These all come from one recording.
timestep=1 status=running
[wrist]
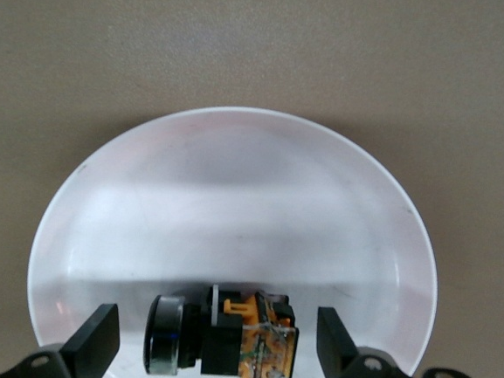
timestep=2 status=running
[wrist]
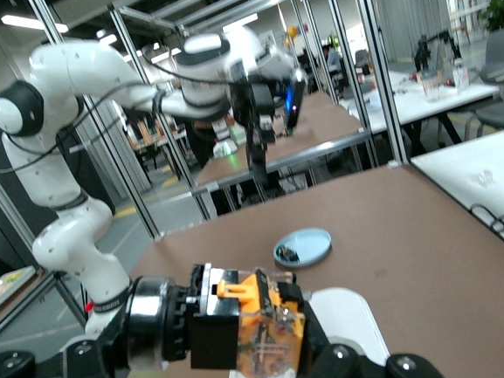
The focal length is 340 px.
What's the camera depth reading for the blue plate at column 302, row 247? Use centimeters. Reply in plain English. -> The depth is 106.1 cm.
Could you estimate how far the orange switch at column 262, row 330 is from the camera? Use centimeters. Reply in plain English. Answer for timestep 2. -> Roughly 11.9 cm from the viewpoint.
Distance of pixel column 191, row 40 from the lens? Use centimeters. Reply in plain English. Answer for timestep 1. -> About 14.2 cm.
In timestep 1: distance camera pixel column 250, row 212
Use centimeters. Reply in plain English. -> 15.9 cm, roughly.
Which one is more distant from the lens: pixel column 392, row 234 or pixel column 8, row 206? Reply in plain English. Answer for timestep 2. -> Pixel column 8, row 206 is the more distant one.
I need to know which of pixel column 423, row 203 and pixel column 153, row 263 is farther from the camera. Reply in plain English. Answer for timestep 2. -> Pixel column 153, row 263 lies farther out.
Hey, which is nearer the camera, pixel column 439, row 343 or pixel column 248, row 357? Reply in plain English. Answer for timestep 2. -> Pixel column 248, row 357 is closer to the camera.
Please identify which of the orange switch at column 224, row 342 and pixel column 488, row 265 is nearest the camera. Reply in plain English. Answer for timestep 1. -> The closer one is the orange switch at column 224, row 342.
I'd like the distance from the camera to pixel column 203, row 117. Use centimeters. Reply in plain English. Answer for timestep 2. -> It's about 70.3 cm away.
